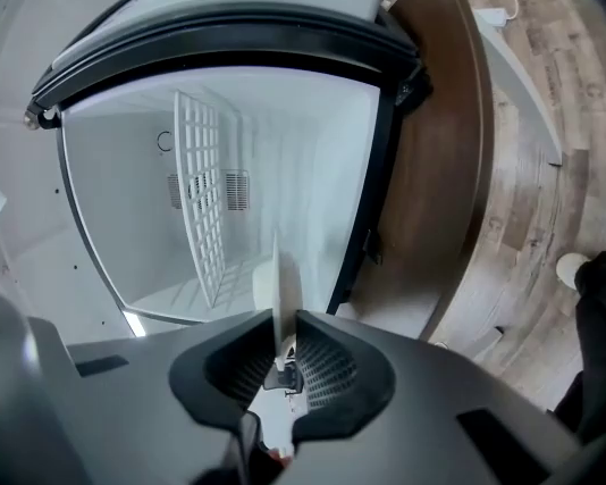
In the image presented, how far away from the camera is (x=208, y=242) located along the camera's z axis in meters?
0.29

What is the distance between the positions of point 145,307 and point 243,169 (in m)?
0.37

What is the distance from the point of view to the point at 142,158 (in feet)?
0.82

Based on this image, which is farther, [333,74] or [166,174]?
[166,174]

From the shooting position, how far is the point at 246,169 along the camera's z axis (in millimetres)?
348

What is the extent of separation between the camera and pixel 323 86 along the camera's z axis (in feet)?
0.46

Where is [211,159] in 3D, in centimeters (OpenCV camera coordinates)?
(-16.2, -14.7, 26.0)

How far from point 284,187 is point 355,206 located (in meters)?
0.23

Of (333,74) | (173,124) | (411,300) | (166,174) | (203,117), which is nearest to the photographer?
(333,74)

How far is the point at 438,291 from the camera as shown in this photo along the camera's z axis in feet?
0.45

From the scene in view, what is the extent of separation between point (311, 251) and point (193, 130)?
30.9cm

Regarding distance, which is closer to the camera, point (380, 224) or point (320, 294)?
point (380, 224)

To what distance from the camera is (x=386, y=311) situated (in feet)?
0.69

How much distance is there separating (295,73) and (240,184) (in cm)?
28.4

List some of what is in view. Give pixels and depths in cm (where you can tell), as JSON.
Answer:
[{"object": "fridge", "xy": [215, 170], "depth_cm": 28.6}, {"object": "plate", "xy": [276, 282]}]

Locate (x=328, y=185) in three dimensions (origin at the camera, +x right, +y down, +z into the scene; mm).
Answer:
(43, -94, 273)

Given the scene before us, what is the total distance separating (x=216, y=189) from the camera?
30.2 centimetres

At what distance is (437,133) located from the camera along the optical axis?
0.407 feet
